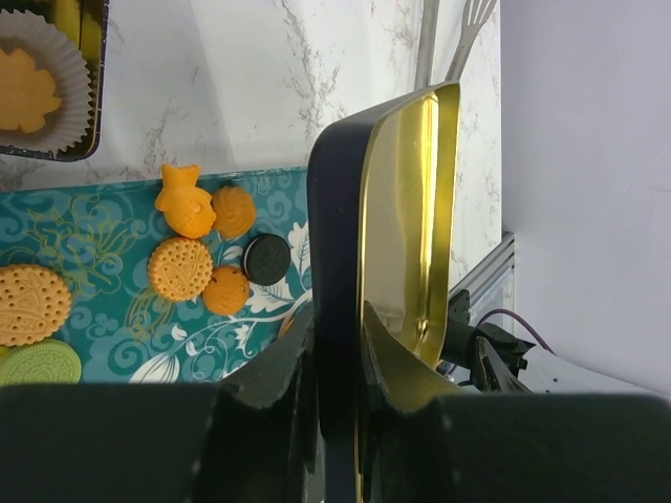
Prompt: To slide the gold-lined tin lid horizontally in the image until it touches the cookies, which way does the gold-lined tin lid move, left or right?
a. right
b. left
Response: b.

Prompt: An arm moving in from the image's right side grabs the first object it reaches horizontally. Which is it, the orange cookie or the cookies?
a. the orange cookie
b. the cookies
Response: b.

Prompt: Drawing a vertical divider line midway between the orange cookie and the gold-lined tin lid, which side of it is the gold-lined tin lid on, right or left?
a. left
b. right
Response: b.

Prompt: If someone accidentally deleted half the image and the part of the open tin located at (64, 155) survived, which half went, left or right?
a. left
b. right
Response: b.

